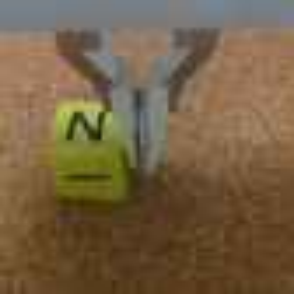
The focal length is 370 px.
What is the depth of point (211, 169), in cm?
19.7
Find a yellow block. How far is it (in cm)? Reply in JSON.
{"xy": [85, 159], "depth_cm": 16.3}
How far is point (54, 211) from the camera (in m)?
0.181
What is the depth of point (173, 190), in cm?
18.8
